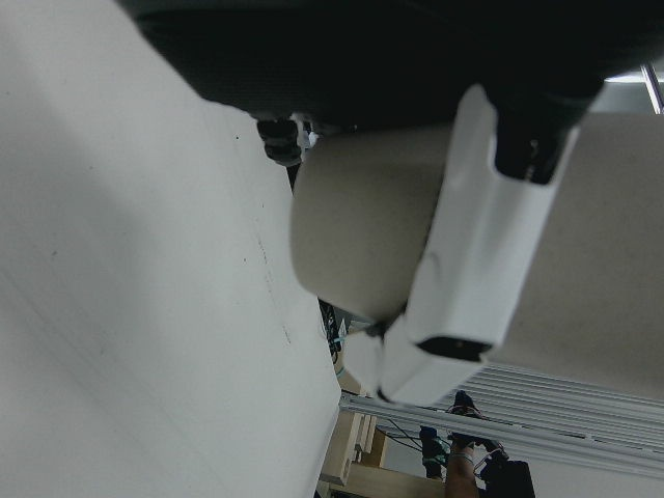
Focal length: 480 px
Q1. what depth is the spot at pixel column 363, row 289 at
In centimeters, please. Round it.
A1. 11

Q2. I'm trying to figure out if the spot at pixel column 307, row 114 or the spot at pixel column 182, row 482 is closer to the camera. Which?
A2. spot at pixel column 307, row 114

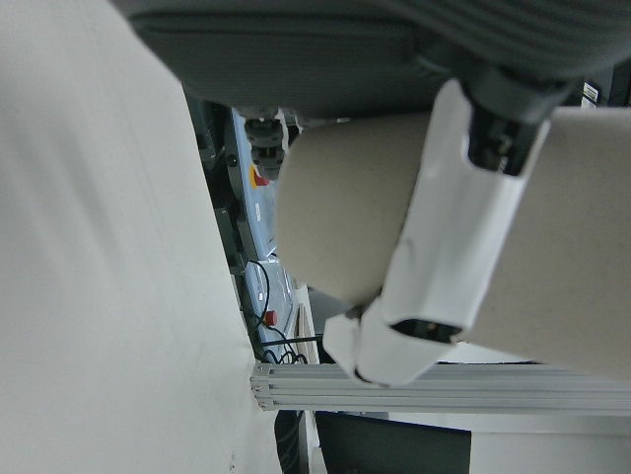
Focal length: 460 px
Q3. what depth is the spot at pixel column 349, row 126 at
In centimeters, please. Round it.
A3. 11

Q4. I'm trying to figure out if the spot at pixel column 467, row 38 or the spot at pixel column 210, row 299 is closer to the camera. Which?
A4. spot at pixel column 467, row 38

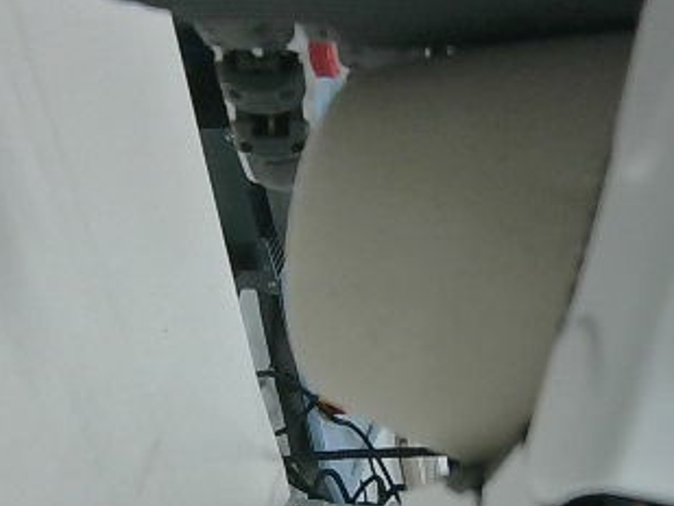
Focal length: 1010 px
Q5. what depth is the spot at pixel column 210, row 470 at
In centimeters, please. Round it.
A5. 51

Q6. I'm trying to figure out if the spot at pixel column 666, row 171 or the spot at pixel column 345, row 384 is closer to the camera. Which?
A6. spot at pixel column 666, row 171

